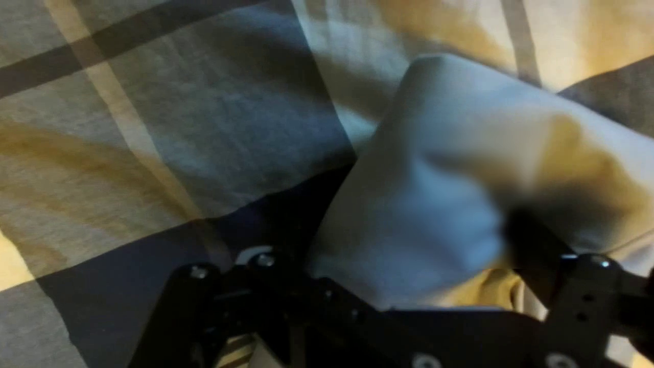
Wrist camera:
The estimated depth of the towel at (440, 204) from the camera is 13.5 centimeters.
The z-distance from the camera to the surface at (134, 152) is 15.7 centimeters.
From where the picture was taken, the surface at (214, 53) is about 14.6 centimeters away.
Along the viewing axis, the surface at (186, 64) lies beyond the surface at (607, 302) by 5.7 centimeters.
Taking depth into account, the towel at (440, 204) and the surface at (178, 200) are 11.0 centimeters apart.
